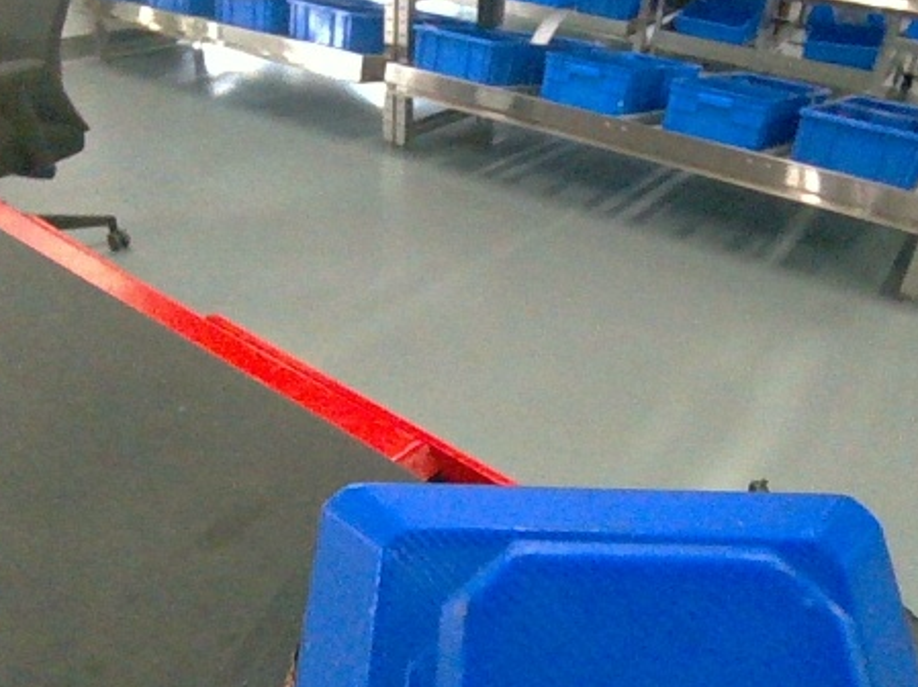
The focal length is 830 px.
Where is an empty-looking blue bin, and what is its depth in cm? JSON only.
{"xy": [526, 655], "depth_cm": 6.3}
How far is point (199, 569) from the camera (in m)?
0.424
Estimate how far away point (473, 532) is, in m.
0.067
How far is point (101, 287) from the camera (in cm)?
67.1
